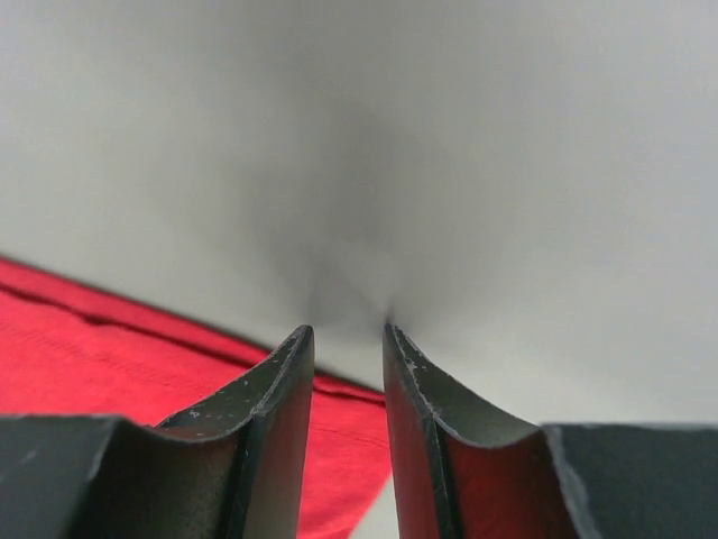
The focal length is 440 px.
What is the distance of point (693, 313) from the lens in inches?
5.31

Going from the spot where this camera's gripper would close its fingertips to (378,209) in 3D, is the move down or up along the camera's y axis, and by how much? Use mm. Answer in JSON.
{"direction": "up", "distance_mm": 39}

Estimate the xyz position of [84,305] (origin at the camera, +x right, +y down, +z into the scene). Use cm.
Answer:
(-10.5, 1.3, 16.7)

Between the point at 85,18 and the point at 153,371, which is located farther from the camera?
the point at 153,371

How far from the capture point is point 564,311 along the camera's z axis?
0.140 metres

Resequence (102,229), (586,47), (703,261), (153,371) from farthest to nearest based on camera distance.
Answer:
1. (153,371)
2. (102,229)
3. (703,261)
4. (586,47)

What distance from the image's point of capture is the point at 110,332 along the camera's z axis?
17.1 centimetres

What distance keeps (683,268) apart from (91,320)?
0.674 feet

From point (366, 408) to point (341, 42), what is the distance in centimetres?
12.8

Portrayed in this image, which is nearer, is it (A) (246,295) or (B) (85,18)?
(B) (85,18)

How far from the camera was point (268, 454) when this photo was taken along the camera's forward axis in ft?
0.228

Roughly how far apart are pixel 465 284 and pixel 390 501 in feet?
0.405

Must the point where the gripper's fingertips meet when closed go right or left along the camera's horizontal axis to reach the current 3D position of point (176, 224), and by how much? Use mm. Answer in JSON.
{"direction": "left", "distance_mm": 57}

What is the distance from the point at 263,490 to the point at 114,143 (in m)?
0.117

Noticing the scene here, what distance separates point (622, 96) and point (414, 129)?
52mm

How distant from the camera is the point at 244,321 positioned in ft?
0.529

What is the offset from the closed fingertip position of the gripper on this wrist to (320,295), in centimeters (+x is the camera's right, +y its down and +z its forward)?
(-0.9, -1.2, 0.1)

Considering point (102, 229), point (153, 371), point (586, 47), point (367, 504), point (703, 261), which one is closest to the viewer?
point (586, 47)

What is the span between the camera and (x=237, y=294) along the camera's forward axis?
6.13 inches

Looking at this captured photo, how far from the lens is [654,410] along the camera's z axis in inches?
6.09

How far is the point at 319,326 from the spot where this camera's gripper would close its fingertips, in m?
0.013

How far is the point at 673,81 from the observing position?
10.6cm

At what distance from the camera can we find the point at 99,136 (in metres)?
0.134

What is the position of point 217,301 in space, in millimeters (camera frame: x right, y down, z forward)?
(-51, 10, 158)

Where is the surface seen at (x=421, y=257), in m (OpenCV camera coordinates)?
(0.019, -0.005, 0.138)

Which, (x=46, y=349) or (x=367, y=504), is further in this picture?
(x=367, y=504)
